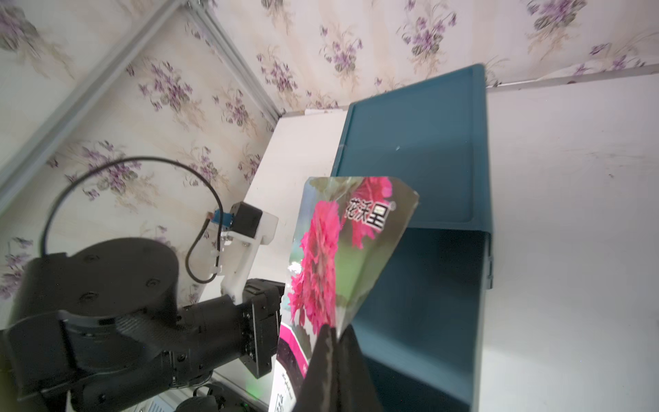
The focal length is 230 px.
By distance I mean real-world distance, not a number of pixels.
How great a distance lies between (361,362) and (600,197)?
0.528 metres

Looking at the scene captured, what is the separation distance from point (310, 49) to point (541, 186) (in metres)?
0.618

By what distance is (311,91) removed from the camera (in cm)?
75.7

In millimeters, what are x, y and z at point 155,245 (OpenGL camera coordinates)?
(-128, -28, -170)

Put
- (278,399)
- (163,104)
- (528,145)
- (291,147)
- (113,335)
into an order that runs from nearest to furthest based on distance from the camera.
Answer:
(278,399) → (113,335) → (528,145) → (163,104) → (291,147)

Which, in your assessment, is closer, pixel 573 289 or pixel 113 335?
pixel 113 335

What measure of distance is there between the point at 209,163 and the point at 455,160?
0.665m

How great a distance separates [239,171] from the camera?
77.2 cm

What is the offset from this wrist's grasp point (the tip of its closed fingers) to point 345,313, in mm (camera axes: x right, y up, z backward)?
(6, 12, 7)

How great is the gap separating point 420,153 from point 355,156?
3.25 inches

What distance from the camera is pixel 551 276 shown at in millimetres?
354

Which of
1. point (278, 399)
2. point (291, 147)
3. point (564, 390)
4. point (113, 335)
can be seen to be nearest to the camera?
point (278, 399)

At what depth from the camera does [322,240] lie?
11.9 centimetres

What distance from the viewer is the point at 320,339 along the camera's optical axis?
0.083m

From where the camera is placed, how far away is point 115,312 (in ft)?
0.458

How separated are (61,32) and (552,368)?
3.064 ft

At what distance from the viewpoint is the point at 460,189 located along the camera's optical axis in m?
0.213

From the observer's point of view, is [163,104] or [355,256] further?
[163,104]

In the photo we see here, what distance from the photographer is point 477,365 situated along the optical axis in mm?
174

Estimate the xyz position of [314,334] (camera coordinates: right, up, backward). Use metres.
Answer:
(-0.007, -0.056, -0.107)

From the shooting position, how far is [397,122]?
0.963 ft

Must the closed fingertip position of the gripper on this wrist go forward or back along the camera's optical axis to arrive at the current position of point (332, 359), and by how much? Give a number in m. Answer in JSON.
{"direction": "back", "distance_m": 0.019}

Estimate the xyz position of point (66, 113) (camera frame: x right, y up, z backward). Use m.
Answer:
(-0.480, 0.156, -0.421)

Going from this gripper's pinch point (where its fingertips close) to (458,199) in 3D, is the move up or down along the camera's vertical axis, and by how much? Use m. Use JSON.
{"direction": "up", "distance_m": 0.055}

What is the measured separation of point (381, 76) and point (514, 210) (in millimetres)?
455

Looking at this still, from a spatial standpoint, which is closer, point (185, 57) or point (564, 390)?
point (564, 390)

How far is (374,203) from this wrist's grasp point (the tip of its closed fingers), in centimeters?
5.5
